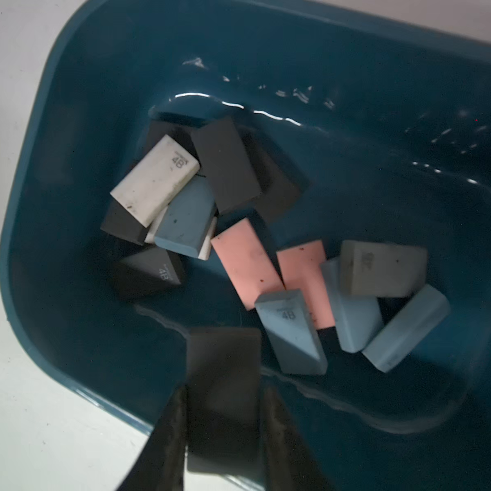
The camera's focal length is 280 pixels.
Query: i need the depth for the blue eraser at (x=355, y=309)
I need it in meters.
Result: 0.14
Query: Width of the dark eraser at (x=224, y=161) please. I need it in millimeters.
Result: 25
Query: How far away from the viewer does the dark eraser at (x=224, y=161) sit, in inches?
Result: 6
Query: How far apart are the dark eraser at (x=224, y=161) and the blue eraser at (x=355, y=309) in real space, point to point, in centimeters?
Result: 10
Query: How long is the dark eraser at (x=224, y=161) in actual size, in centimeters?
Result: 5
